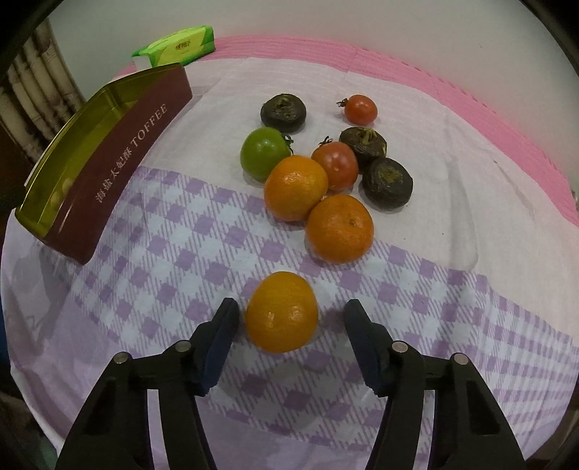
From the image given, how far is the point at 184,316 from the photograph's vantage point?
0.121m

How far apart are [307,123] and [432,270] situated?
0.164 metres

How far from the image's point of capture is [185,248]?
0.138 meters

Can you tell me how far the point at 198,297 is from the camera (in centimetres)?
12.6

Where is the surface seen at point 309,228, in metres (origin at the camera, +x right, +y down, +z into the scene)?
(0.011, -0.009, 0.122)

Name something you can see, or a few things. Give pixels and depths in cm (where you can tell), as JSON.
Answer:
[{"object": "checked tablecloth", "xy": [173, 275], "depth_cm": 13.1}, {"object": "small red tomato", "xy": [360, 109], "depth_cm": 16.7}, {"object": "green tomato", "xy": [263, 153], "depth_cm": 13.2}, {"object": "gold tin", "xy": [72, 159]}]

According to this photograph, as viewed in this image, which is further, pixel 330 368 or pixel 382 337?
pixel 330 368

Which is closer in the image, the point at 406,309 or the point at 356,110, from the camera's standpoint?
the point at 406,309

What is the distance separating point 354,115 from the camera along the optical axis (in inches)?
6.83

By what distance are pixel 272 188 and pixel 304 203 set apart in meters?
0.020

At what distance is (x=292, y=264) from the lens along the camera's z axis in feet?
0.443

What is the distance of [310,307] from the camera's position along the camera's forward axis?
0.327ft

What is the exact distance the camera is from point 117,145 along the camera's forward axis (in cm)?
13.4

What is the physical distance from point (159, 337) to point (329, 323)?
0.351ft

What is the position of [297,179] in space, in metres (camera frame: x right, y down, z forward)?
(0.004, -0.035, 0.117)

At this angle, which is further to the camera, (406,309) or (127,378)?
(406,309)

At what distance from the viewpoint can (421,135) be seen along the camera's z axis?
184mm

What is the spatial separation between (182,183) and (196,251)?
0.061 meters
